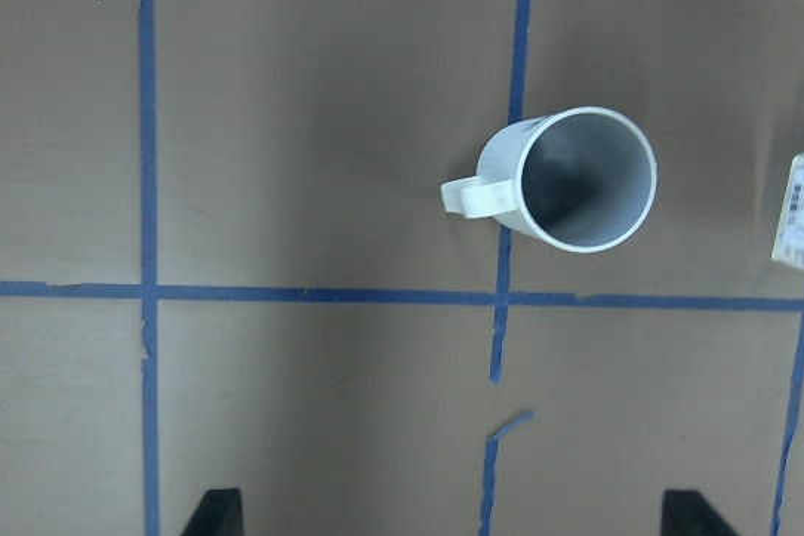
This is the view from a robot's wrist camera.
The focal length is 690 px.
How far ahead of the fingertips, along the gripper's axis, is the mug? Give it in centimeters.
32.7 cm

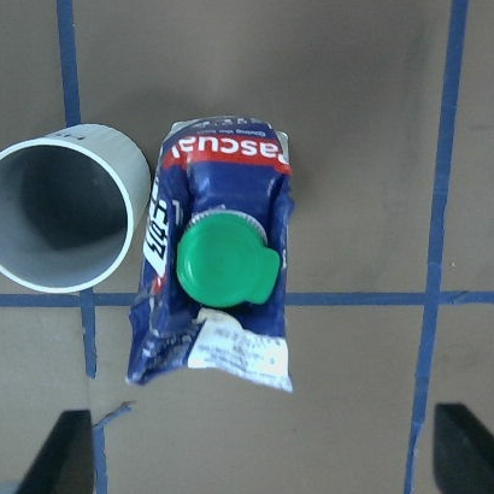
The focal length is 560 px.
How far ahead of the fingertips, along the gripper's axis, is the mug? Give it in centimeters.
22.3 cm

